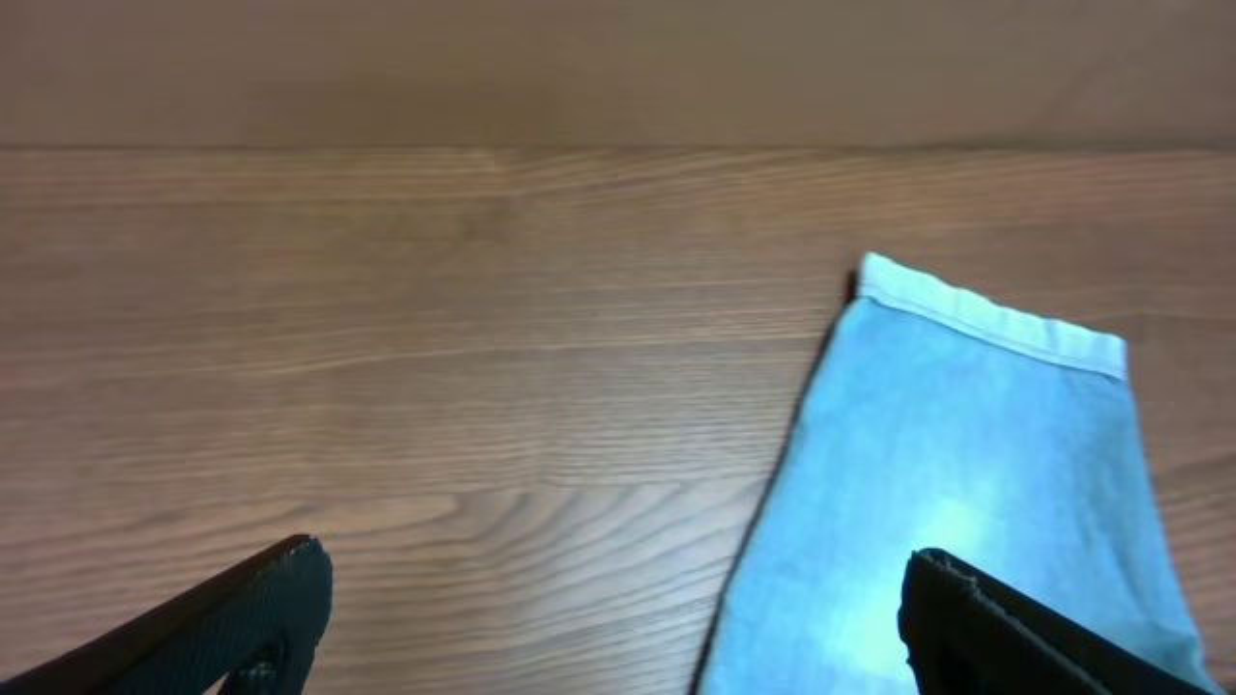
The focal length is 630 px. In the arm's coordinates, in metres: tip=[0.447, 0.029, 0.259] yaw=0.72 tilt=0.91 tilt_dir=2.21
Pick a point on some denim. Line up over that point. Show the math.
Denim: pixel (962, 452)
Going straight down, the gripper lands at: (567, 626)
Offset right in the image: about 0.246 m
Offset up in the image: about 0.102 m
Image right, in the arm's axes = (cos(yaw), sin(yaw)) = (cos(0.72), sin(0.72)) = (0.752, 0.659)
Image up, in the arm's axes = (-sin(yaw), cos(yaw)) = (-0.659, 0.752)
Move = offset right * image right + offset up * image up = 0.246 * (0.752, 0.659) + 0.102 * (-0.659, 0.752) = (0.118, 0.239) m
Target = tip + move = (0.447, 0.029) + (0.118, 0.239) = (0.565, 0.268) m
Length of the move = sqrt(0.118^2 + 0.239^2) = 0.267 m
Already lined up (within 0.02 m)? 0.267 >= 0.02, so no
